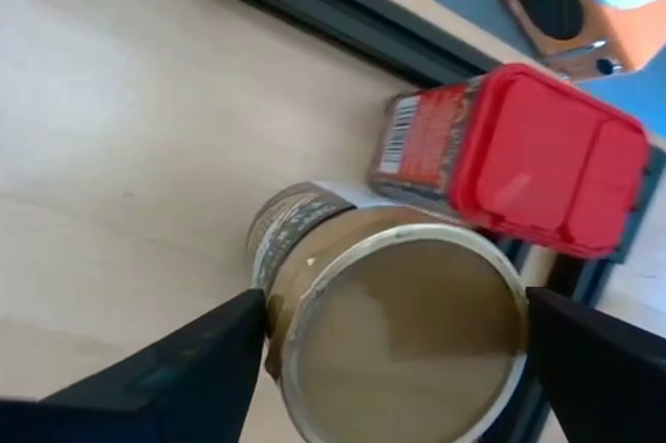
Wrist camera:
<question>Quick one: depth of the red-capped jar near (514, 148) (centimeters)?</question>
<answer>Close to 13.7 cm.</answer>
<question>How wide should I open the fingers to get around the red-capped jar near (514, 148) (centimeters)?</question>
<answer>Around 5.1 cm across.</answer>
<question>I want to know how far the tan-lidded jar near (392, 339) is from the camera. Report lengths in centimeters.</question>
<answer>That's 10.0 cm.</answer>
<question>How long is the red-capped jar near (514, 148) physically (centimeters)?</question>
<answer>10.2 cm.</answer>
